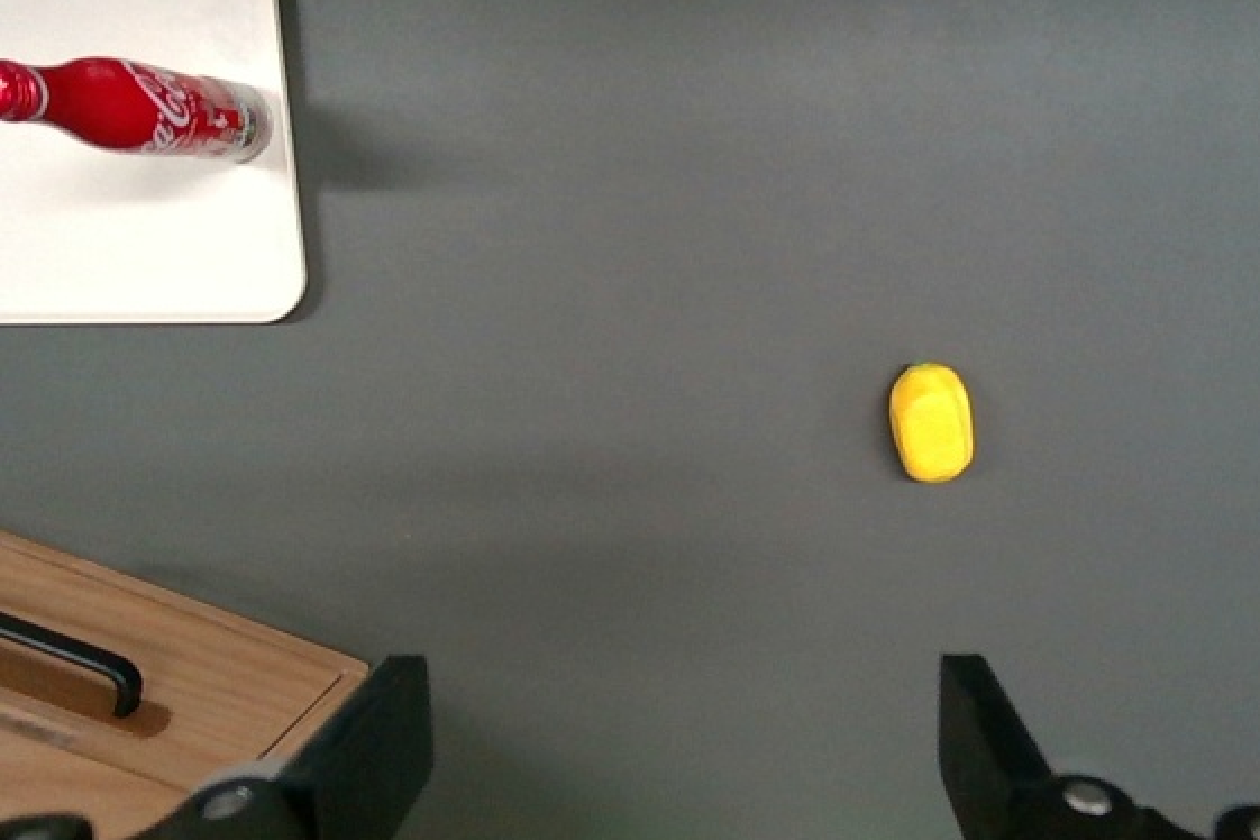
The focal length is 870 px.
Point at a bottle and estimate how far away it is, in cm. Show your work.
Pixel: (140, 108)
Opposite edges: (126, 153), (139, 64)
Apparent size = √((139 − 126)² + (153 − 64)²) = 90 px
Actual size ≈ 4.9 cm
Distance from the camera = focal length × actual size / apparent size = 870 × 4.9 / 90 = 47.4 cm
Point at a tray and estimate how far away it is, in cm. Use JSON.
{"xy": [135, 252], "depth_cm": 59.7}
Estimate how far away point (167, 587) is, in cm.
64.4
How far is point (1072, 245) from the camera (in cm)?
56.7
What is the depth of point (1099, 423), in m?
0.589
